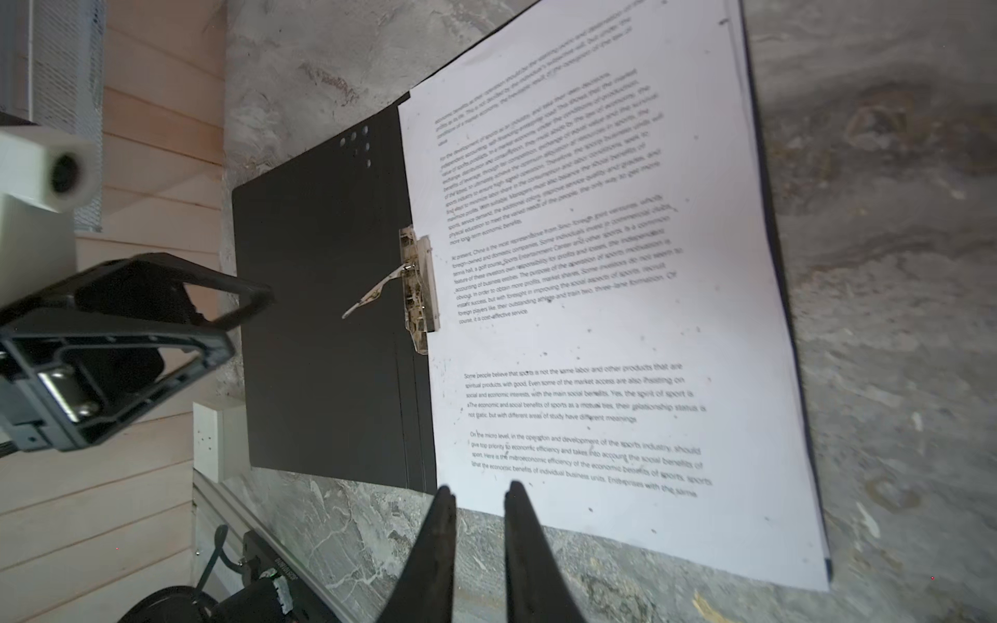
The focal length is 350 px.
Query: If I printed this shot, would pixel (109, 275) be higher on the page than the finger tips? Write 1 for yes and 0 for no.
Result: 1
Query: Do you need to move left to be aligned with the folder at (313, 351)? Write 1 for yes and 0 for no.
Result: 1
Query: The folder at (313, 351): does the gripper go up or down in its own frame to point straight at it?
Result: down
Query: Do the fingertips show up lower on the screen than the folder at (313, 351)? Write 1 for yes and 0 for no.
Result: 1
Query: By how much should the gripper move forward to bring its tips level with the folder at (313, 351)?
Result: approx. 249 mm
